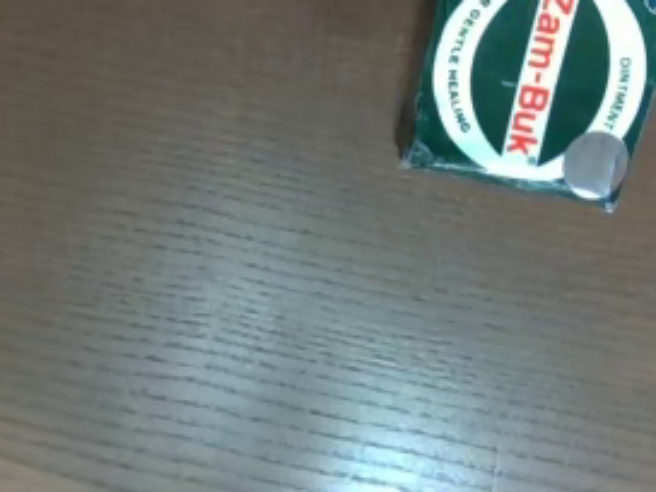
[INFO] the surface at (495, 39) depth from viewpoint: 20.0 centimeters
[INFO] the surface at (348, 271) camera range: 24.5 centimeters
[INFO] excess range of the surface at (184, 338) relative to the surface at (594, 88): 5.4 centimeters
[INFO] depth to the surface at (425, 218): 23.9 centimeters
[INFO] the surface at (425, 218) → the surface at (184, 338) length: 8.7 centimeters
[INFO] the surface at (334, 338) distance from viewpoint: 25.1 centimeters
